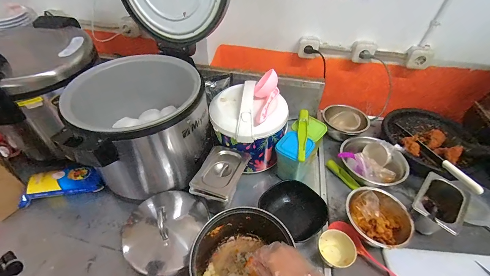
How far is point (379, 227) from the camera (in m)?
0.641
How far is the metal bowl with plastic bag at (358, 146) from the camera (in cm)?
82.5
